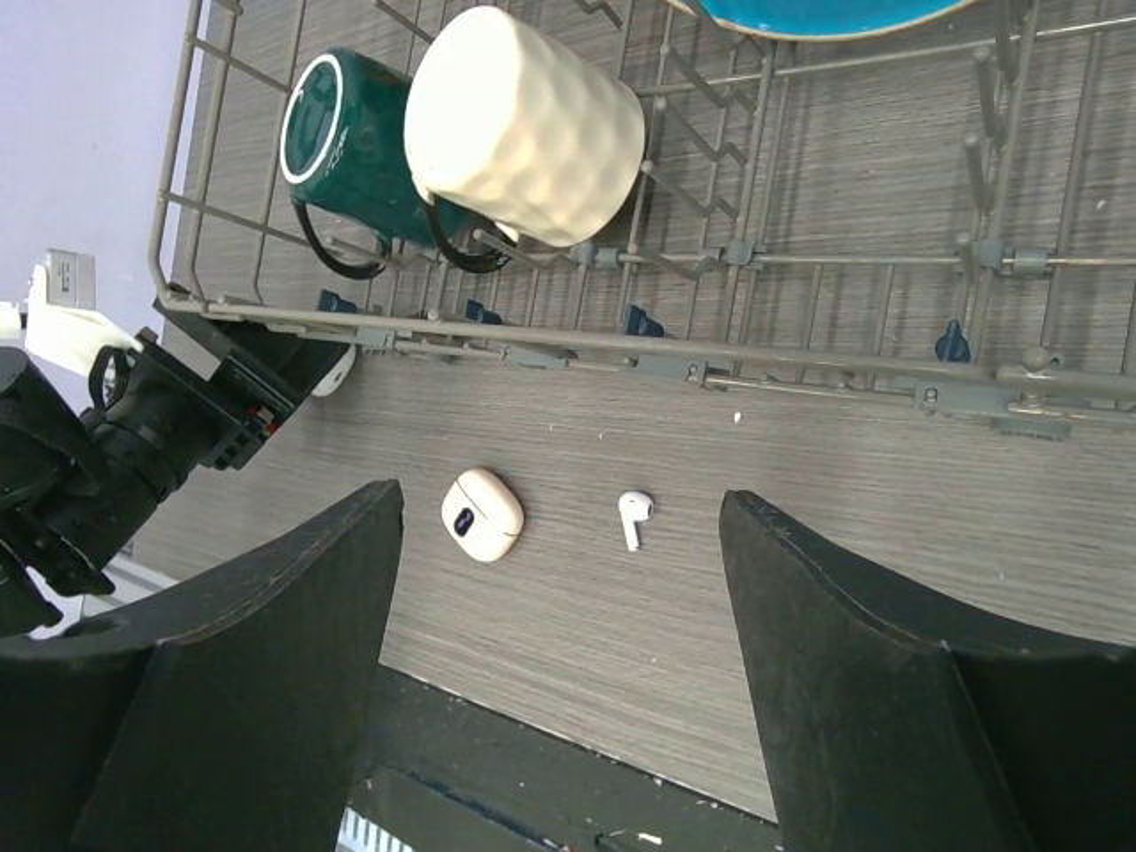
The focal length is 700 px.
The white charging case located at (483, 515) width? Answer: 5.1cm
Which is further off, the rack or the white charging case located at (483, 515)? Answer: the white charging case
